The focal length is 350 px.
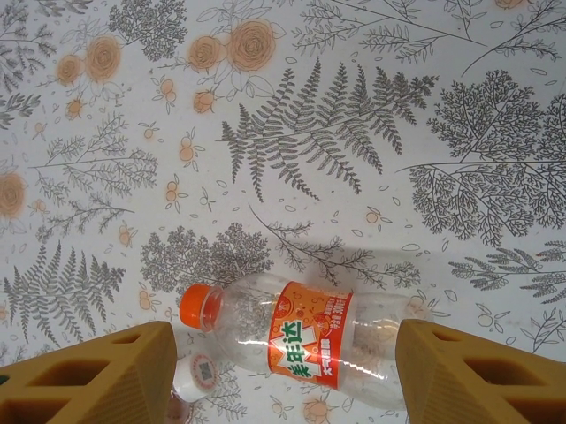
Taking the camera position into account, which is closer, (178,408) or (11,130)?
(178,408)

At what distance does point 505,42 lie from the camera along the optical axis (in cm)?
21.2

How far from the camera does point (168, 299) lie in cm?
29.1

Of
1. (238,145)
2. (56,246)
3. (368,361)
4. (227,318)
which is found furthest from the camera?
(56,246)

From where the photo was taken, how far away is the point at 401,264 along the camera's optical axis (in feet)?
0.760

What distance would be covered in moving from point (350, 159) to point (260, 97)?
3.32 inches

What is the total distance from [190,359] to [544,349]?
22.4cm

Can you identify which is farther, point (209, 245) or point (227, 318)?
point (209, 245)

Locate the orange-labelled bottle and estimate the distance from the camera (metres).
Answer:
[309,340], 0.191 metres

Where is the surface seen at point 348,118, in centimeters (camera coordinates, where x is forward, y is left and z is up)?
(24.3, -4.5, 6.5)

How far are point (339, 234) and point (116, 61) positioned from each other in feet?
0.818

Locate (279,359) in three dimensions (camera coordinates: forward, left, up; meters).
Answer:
(0.197, 0.003, -0.084)

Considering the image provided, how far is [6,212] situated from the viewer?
0.354m

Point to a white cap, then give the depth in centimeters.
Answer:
(199,378), 23.8 centimeters

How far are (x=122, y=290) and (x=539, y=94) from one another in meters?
0.342

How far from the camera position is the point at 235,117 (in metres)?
0.271

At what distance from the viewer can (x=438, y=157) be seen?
0.736ft

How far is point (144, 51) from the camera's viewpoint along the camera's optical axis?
299mm

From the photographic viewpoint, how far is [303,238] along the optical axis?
0.831 feet
